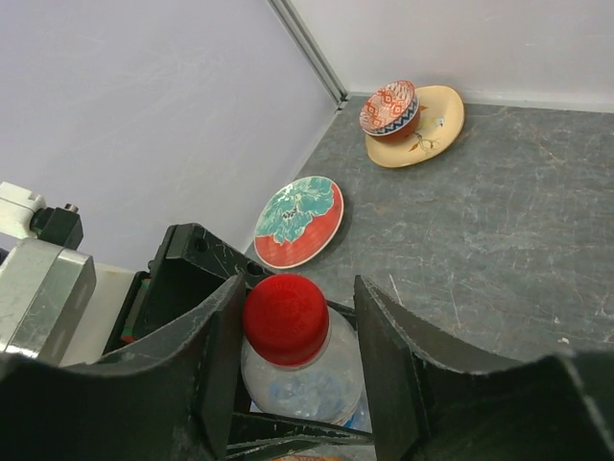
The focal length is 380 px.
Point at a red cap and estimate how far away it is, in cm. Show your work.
Location: (286, 311)
Edge pixels: (285, 274), (285, 365)
Span in the image = 365 - 274 = 91 px
Physical span: about 3.3 cm
Distance = focal length * physical span / span in the image = 380 * 3.3 / 91 = 13.8 cm
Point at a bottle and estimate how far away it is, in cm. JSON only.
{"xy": [280, 350], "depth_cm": 13.1}
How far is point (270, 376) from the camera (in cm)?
17.3
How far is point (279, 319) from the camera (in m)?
0.14
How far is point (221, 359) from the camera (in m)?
0.10
